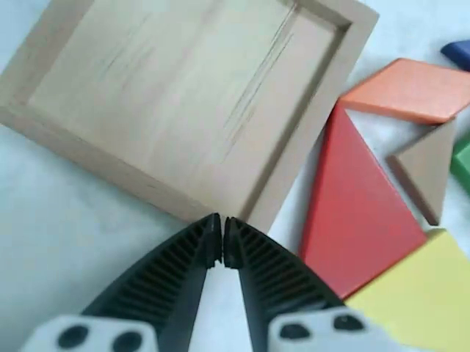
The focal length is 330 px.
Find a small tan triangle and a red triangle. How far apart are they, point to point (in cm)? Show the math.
Small tan triangle: pixel (420, 166), depth ≈ 13.6 cm
Red triangle: pixel (361, 229), depth ≈ 13.3 cm
Offset across the image ≈ 3.5 cm
Depth offset = 13.6 - 13.3 = 0.3 cm
Total distance = √(offset across the image² + depth offset²) = √(3.5² + 0.3²) = 3.5 cm
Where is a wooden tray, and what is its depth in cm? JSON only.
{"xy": [194, 103], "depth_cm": 13.3}
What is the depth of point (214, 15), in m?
0.136
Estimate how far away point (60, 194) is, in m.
0.129
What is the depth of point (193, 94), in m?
0.133
